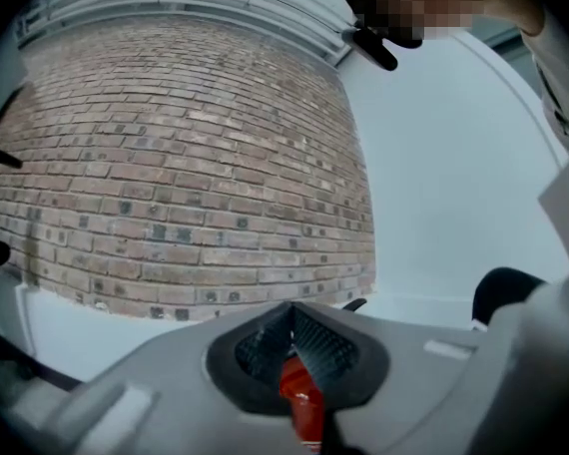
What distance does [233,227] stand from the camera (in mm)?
465

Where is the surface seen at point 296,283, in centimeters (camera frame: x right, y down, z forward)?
(4.7, 21.2, 54.0)

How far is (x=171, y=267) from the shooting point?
361 millimetres

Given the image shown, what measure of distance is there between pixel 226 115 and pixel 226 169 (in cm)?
25.7

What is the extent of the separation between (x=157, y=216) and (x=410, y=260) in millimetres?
1074

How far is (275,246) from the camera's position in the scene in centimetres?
52.3

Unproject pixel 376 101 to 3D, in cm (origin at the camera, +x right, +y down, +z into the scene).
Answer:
(68.2, -94.1, 81.0)

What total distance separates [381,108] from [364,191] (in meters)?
0.654

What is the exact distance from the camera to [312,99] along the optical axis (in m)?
0.783

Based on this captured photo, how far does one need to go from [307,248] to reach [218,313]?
0.394 metres

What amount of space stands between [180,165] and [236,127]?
26.8 centimetres

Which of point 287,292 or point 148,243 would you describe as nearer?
point 148,243

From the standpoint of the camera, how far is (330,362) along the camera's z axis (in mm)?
65

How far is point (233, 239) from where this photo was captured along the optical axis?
0.459 meters

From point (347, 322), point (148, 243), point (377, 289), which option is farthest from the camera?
point (377, 289)

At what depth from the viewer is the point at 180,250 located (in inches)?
14.98

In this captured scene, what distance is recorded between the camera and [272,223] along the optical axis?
1.744 feet

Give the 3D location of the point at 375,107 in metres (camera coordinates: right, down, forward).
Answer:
(0.669, -0.888, 0.826)

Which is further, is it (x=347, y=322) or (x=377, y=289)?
(x=377, y=289)

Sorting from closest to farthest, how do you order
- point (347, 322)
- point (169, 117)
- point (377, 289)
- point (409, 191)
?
point (347, 322), point (169, 117), point (409, 191), point (377, 289)

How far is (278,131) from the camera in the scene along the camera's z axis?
1.999 feet

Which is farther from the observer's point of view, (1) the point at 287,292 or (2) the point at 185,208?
(1) the point at 287,292

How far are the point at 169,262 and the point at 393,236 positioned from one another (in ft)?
3.309
